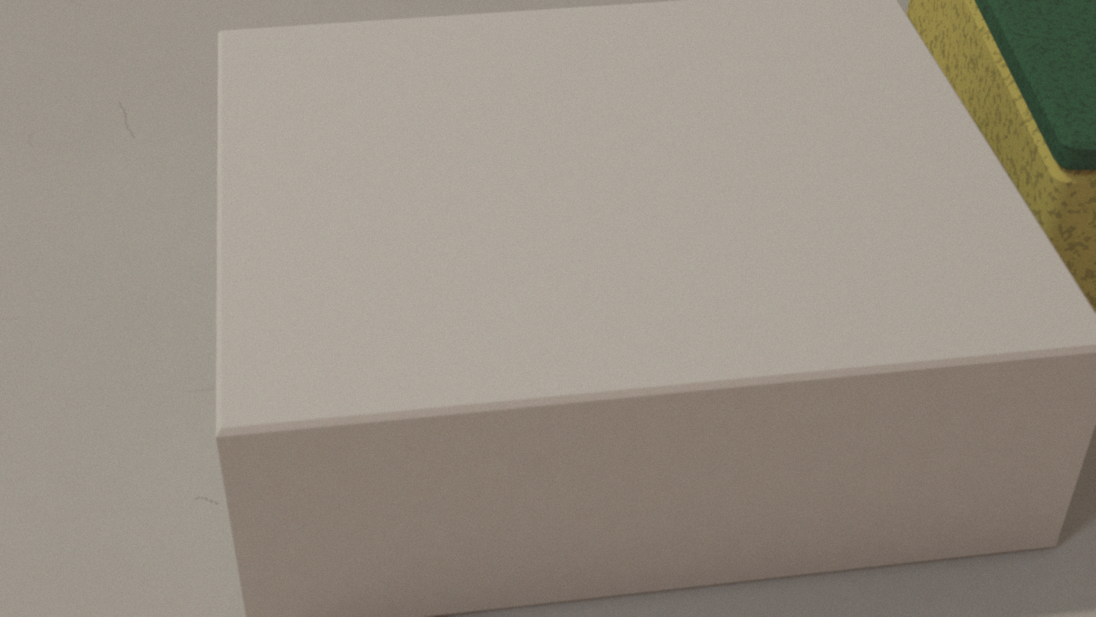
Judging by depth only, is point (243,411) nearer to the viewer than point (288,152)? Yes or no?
Yes

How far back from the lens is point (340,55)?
Approximately 0.282 m

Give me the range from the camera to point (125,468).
Approximately 0.264 m

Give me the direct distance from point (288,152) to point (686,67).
Approximately 0.071 m

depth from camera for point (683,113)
Approximately 0.269 m

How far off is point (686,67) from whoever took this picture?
Approximately 0.280 m

